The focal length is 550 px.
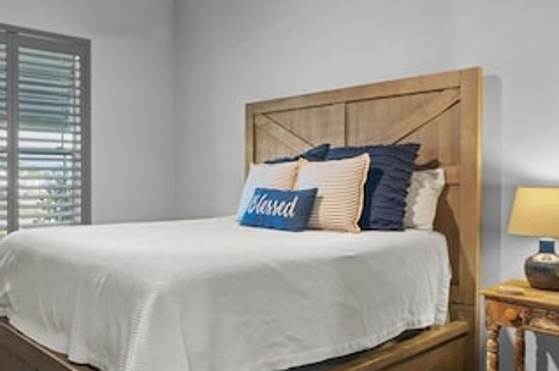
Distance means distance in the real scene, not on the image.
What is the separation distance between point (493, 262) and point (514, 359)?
49 cm

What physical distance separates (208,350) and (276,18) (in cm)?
308

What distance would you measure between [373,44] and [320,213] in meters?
1.29

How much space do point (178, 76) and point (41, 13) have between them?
142 centimetres

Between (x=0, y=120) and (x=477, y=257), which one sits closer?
(x=477, y=257)

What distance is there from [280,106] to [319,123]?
1.29 feet

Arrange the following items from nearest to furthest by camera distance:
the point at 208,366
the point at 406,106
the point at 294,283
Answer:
1. the point at 208,366
2. the point at 294,283
3. the point at 406,106

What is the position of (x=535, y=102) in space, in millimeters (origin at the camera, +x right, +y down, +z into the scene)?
(1245, -418, 3037)

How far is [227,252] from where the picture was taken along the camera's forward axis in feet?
6.74

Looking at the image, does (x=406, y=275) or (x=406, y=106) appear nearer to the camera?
(x=406, y=275)

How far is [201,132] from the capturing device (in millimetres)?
4880

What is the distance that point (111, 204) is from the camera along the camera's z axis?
4.62 metres

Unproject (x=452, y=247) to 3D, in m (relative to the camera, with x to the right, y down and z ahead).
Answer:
(0.90, 0.33, 3.20)

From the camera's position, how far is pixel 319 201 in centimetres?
304

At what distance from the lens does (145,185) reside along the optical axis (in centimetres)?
488

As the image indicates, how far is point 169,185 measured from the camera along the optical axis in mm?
5104

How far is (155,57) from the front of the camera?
499cm

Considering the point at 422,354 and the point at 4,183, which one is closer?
the point at 422,354

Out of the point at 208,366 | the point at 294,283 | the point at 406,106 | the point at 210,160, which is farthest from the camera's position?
the point at 210,160

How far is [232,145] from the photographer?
4593 mm

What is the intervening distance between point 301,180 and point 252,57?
161 cm

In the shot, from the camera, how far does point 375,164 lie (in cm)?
317

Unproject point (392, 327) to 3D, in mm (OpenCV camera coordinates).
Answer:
(478, 625, 2585)
